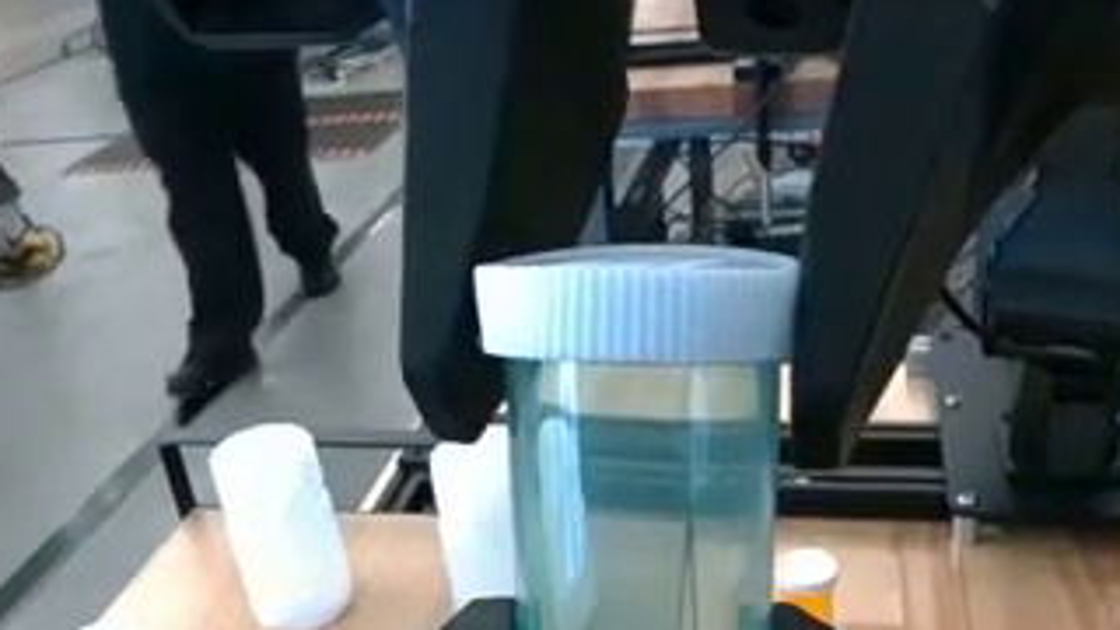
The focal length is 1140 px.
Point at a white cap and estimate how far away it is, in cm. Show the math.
Position in the image: (600, 306)
Edge pixels: (481, 304), (792, 304)
Apparent size = 792 - 481 = 311 px
Physical size ~ 2.5 cm
Distance from the camera = focal length * physical size / apparent size = 1140 * 2.5 / 311 = 9.2 cm
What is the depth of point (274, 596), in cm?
35.8
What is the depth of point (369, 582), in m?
0.379
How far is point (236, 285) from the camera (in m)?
2.645
